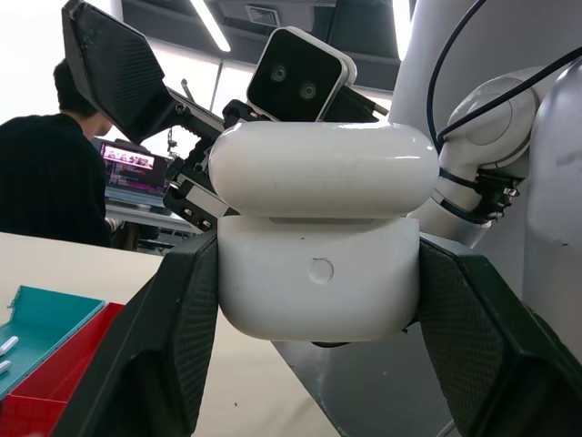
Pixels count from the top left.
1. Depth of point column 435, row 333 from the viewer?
approximately 8.1 cm
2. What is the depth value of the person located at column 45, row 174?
approximately 95.4 cm
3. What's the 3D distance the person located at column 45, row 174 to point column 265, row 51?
approximately 99.3 cm
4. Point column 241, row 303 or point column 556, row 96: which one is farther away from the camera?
point column 556, row 96
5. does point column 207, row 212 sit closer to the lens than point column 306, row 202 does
no
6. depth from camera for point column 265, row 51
approximately 18.3 cm
